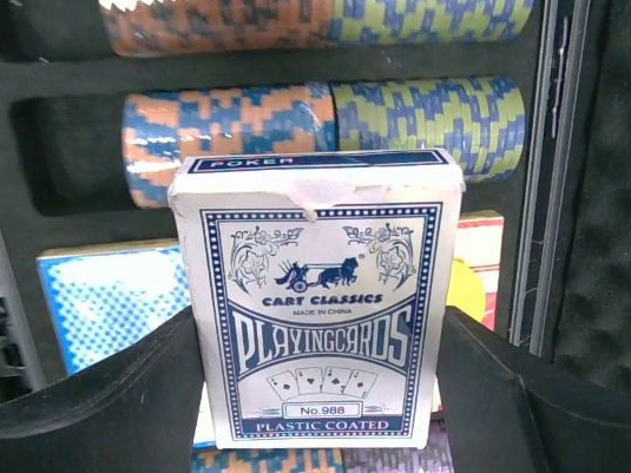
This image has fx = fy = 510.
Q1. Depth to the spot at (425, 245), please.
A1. 11.0 cm

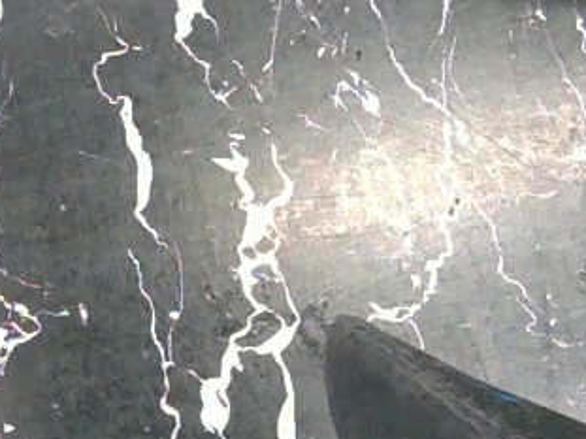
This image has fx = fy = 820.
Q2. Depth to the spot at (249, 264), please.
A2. 32.4 cm

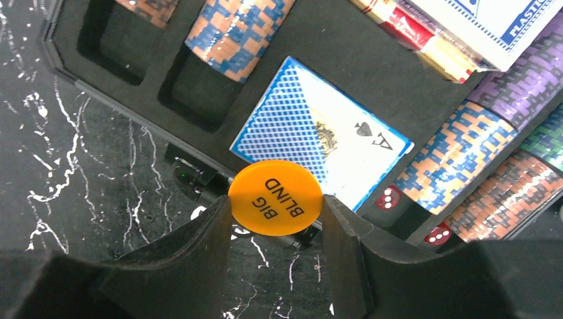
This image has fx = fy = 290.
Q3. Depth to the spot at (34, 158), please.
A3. 24.0 cm

